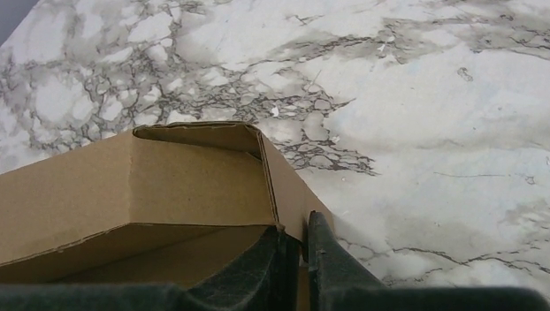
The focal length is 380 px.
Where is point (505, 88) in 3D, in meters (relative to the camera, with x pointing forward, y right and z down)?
(0.208, 0.132, -0.039)

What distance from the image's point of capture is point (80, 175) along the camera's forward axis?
0.110 meters

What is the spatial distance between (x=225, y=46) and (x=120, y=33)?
0.153m

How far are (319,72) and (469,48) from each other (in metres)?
0.100

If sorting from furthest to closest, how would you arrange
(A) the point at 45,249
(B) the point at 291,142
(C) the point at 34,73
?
(C) the point at 34,73 > (B) the point at 291,142 > (A) the point at 45,249

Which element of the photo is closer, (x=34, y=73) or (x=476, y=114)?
(x=476, y=114)

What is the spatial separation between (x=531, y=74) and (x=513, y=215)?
0.086 metres

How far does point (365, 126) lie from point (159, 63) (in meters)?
0.220

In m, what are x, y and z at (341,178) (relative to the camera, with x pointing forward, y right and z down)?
(0.228, 0.041, 0.014)

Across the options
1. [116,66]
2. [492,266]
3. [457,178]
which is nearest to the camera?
[492,266]

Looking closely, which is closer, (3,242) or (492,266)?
(3,242)

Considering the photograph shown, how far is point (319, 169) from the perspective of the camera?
239 mm

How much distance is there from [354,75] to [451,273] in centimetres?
14.4

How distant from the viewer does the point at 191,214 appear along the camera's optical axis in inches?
4.18

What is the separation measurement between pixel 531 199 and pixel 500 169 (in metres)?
0.021

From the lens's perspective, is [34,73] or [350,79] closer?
[350,79]

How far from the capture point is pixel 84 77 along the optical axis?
417mm

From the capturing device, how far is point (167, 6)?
0.412 metres

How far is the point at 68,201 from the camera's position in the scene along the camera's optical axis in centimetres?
10.7

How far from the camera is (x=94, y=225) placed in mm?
101

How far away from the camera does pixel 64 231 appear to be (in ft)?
0.339

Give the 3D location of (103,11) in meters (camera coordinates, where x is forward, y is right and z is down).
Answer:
(0.468, -0.194, -0.165)

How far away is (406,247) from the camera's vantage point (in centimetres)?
19.2
